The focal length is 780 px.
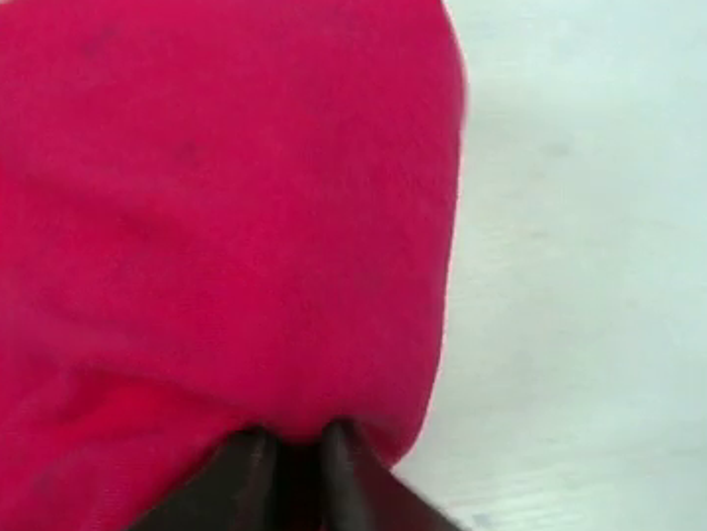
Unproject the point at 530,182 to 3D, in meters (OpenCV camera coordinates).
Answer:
(0.068, -0.032, 0.311)

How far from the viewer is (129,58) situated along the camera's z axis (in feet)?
0.609

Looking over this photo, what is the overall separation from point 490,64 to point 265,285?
0.197 meters

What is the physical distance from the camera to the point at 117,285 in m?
0.161

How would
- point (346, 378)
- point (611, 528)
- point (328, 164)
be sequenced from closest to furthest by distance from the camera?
point (611, 528)
point (346, 378)
point (328, 164)

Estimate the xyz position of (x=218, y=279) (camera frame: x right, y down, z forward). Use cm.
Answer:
(-2.7, 0.3, 15.4)

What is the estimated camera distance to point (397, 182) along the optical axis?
16.9 centimetres

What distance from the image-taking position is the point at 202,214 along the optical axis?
0.533 feet

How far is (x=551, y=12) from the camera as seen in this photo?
32.2cm

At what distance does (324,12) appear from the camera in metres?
0.182

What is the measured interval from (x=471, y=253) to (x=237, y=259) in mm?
164

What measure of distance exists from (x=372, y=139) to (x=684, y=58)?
205mm

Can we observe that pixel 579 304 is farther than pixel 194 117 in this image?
Yes

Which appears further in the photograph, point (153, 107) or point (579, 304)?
point (579, 304)

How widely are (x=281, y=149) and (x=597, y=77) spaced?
0.639 feet

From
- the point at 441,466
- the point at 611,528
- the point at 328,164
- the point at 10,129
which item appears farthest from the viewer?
the point at 441,466

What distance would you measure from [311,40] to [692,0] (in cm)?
21.5

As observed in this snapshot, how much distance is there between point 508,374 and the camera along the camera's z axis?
0.299 metres

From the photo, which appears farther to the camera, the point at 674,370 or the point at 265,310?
the point at 674,370

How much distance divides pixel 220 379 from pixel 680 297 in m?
0.225

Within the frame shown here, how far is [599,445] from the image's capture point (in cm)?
29.7

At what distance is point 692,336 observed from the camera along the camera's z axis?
1.004 feet

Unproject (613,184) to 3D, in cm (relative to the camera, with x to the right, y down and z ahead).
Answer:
(10.1, -3.1, 31.3)
